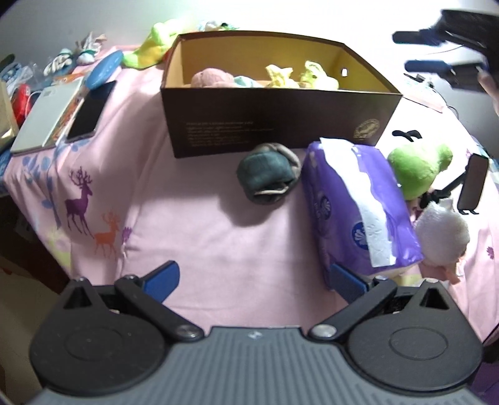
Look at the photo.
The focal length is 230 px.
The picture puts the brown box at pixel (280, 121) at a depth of 264 mm.
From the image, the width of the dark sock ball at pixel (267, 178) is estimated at 72 mm.
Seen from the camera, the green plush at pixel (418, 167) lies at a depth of 248 mm.
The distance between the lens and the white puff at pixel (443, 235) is 208 mm.
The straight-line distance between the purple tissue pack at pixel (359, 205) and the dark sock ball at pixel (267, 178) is 98 mm.
